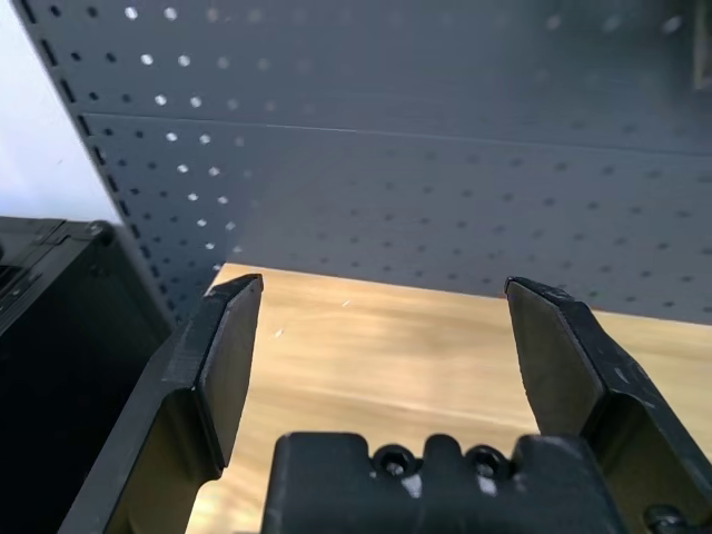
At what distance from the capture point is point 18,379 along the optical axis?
477 mm

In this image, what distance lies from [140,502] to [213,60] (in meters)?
0.240

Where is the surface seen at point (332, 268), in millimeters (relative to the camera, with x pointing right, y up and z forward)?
(-16, -2, 341)

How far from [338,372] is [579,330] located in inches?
8.35

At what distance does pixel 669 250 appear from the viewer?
266 millimetres

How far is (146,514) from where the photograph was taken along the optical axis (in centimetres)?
6.6

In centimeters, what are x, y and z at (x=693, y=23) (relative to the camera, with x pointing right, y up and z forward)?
(14.6, 10.3, 18.6)

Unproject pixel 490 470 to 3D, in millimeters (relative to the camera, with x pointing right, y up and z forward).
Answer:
(20, -30, 64)

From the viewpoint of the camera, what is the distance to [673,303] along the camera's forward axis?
0.957 feet

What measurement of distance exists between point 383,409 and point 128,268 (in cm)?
50.8

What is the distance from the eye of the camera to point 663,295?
29.0 centimetres

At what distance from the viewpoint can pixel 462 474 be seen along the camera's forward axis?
0.061 metres

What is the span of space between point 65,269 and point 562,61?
22.26 inches

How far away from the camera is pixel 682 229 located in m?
0.255

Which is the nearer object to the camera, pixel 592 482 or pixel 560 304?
pixel 592 482

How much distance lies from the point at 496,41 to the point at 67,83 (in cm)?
26.2

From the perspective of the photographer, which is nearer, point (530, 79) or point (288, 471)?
point (288, 471)

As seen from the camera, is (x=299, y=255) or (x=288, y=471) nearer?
(x=288, y=471)

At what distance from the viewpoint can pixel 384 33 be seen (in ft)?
0.711

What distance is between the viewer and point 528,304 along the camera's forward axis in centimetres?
11.0

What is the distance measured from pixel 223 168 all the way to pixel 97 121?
0.089 metres

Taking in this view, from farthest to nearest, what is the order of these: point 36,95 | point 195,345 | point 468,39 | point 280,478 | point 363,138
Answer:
point 36,95 → point 363,138 → point 468,39 → point 195,345 → point 280,478

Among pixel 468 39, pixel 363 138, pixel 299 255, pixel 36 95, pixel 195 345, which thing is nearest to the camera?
pixel 195 345
